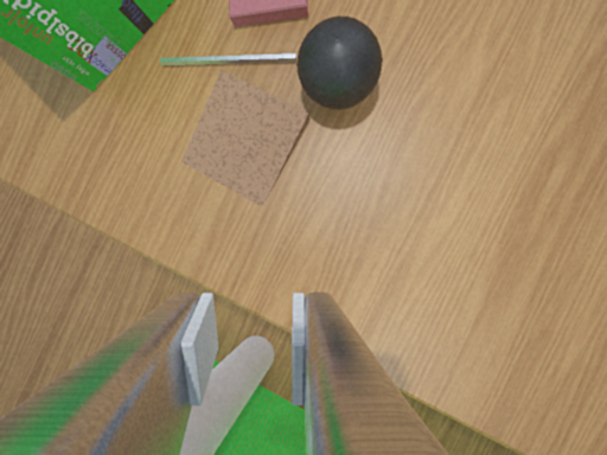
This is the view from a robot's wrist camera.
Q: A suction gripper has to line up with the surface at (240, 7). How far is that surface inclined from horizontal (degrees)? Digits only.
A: 1
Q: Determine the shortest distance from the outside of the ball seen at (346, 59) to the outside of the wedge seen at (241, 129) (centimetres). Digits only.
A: 0.7
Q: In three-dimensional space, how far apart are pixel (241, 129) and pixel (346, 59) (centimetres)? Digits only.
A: 6.7
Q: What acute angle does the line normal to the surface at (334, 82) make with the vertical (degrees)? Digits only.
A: 47
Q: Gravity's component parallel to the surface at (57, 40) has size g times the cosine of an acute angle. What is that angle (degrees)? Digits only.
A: 0
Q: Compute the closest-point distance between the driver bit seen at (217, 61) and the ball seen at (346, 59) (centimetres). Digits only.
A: 1.2
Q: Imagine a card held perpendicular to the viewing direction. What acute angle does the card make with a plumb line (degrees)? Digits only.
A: 82
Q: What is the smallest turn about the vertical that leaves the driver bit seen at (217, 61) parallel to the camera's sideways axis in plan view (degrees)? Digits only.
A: 2
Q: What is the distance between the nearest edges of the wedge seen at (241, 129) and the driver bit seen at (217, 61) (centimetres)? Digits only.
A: 0.6
